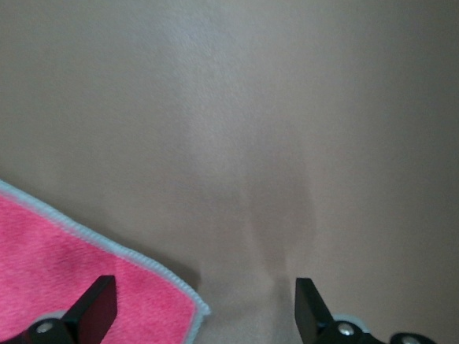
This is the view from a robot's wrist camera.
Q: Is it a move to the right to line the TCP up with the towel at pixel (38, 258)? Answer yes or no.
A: No.
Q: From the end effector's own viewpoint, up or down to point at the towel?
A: up
